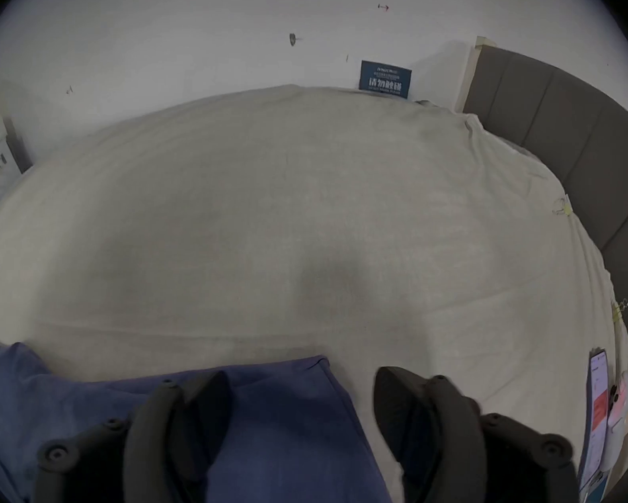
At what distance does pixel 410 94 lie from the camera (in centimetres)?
63.4

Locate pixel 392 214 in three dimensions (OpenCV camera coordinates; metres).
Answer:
(0.071, -0.034, 0.196)

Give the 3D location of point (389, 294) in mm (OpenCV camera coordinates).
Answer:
(51, 28, 146)

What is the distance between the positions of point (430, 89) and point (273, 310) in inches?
35.32

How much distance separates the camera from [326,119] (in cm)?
35.8

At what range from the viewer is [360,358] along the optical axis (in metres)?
0.120

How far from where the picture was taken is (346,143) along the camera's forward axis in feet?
0.941

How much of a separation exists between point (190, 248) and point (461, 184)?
0.304 meters

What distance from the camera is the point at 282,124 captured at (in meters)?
0.332

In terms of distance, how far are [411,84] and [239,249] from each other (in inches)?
32.76

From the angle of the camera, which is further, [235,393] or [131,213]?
[131,213]

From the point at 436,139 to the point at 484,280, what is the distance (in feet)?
0.954

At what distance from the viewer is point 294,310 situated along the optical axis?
13.7 cm

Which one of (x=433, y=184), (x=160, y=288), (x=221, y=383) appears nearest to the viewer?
(x=221, y=383)

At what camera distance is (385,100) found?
0.527m

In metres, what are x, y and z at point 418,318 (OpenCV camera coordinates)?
(0.069, 0.043, 0.135)

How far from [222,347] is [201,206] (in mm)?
135

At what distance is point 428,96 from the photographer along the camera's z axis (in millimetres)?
632

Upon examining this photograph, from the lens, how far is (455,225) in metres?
0.192

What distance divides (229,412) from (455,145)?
45.6 centimetres

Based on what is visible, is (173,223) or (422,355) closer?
(422,355)

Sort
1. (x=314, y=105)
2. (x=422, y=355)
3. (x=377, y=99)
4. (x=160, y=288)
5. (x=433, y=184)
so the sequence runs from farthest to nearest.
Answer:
1. (x=377, y=99)
2. (x=314, y=105)
3. (x=433, y=184)
4. (x=160, y=288)
5. (x=422, y=355)

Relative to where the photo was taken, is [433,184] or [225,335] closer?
[225,335]
